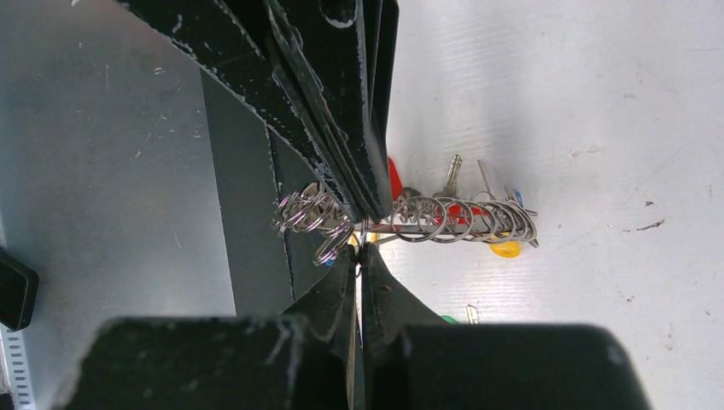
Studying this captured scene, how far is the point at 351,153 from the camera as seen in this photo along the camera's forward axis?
0.375 feet

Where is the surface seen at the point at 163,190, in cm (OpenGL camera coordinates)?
(-21.0, 1.8, -38.6)

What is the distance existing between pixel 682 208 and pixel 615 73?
0.106 meters

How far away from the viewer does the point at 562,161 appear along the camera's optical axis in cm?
27.6

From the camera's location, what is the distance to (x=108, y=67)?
0.393 m

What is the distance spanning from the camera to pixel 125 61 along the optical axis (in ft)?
1.268

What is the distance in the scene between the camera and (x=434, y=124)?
0.300 meters

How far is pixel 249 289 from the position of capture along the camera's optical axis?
36.6cm

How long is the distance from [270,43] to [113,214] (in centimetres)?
41.3

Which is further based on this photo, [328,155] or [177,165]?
[177,165]

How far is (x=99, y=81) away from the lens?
39.9cm

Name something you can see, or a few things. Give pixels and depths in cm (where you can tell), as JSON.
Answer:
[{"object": "yellow tag", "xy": [505, 249]}, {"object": "keyring", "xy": [444, 220]}, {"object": "red tag", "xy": [394, 181]}, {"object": "black base strip", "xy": [248, 196], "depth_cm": 35.7}]

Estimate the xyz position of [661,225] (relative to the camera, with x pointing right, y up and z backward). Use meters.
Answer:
(0.214, -0.012, -0.261)

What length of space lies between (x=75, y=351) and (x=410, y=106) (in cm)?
48.5

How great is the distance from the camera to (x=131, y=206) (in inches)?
15.77

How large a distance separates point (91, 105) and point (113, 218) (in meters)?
0.127

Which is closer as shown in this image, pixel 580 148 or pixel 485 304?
pixel 580 148

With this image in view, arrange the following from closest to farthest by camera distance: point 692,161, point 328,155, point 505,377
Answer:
point 505,377
point 328,155
point 692,161
